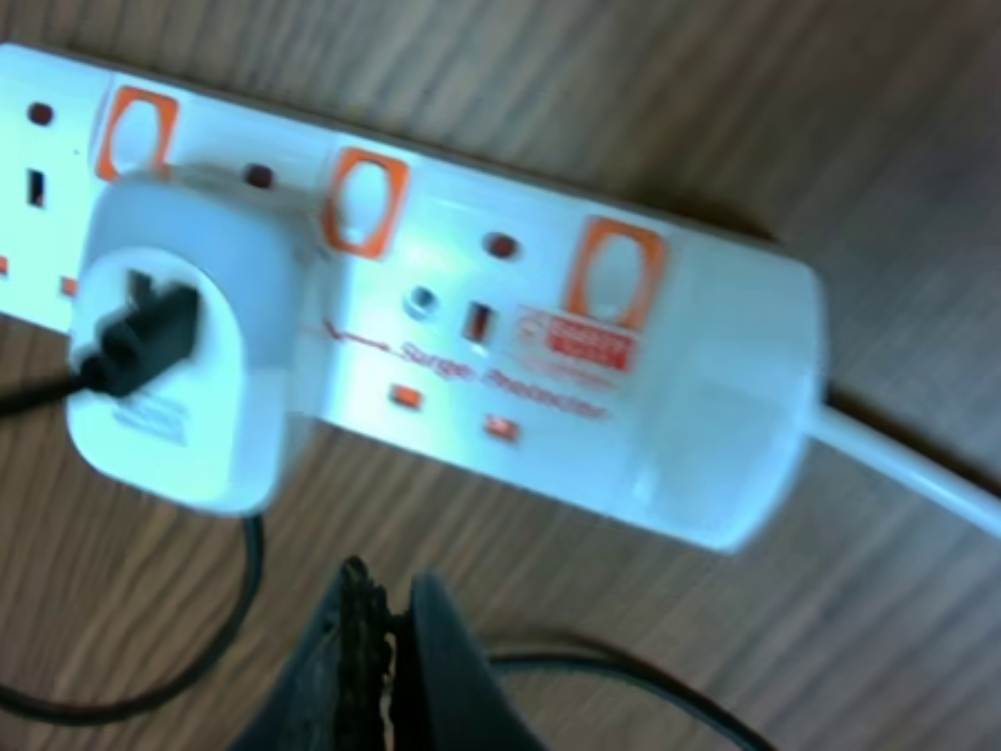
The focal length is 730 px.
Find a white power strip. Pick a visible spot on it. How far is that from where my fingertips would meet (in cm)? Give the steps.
Where the fingertips would meet: at (402, 612), depth: about 9.5 cm
White power strip: at (573, 340), depth: about 14.9 cm
Forward = object depth - fingertip depth = 14.9 - 9.5 = 5.4 cm
Right of the fingertips: about 3.5 cm
Down from the fingertips: about -3.6 cm
Distance = sqrt(forward^2 + right^2 + down^2) = sqrt(5.4^2 + 3.5^2 + (-3.6)^2) = 7.4 cm
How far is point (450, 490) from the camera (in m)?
0.197
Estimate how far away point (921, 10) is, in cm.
14.0
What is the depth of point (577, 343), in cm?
14.9
